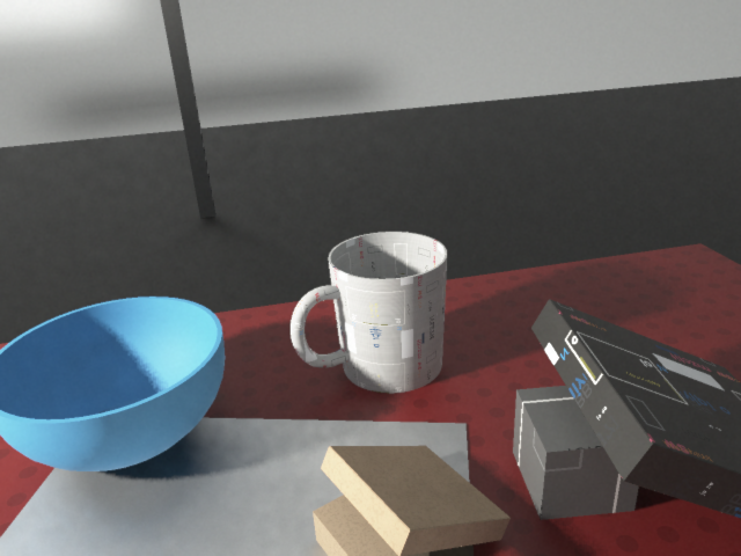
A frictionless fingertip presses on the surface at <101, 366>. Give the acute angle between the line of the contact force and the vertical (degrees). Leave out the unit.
54
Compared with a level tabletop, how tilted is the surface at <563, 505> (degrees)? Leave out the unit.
90
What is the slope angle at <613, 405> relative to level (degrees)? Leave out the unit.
63
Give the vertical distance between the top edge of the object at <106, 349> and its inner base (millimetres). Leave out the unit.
66
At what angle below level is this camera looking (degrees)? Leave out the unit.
26
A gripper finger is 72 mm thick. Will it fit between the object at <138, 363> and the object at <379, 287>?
no
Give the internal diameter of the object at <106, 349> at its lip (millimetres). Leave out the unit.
144
